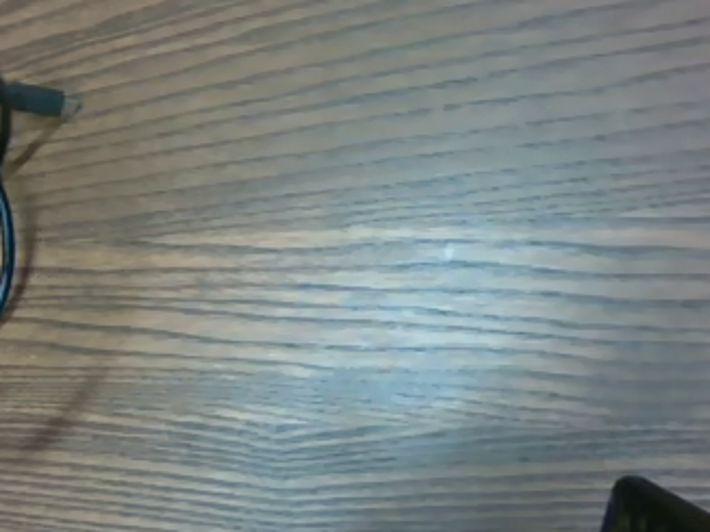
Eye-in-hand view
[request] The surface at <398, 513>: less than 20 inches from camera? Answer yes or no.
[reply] Yes.
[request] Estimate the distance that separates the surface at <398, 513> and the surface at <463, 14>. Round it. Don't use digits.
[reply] Seven inches.
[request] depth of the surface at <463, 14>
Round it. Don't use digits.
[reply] Eleven inches.
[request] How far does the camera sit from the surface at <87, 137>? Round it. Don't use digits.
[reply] Eleven inches.
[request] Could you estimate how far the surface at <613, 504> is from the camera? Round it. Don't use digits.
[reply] Four inches.
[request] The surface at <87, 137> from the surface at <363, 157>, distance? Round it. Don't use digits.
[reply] Five inches.
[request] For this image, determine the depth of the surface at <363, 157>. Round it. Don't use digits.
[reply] Eleven inches.
